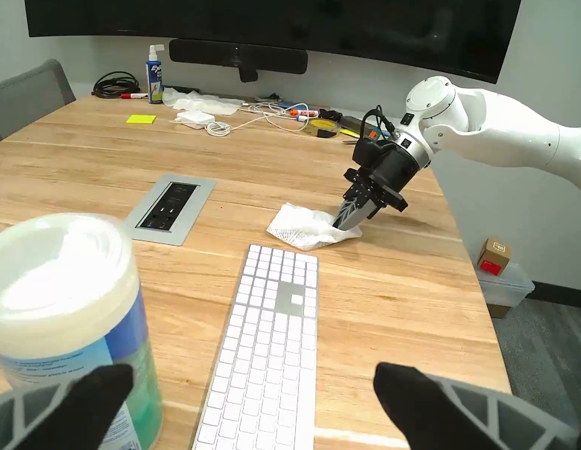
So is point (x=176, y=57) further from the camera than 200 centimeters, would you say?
no
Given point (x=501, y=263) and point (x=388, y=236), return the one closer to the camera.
point (x=388, y=236)
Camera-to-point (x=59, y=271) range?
19.8 centimeters
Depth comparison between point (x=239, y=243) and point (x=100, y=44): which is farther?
point (x=100, y=44)
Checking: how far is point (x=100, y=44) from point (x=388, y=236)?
132.3 centimeters
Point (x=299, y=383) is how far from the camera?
38.1 centimeters
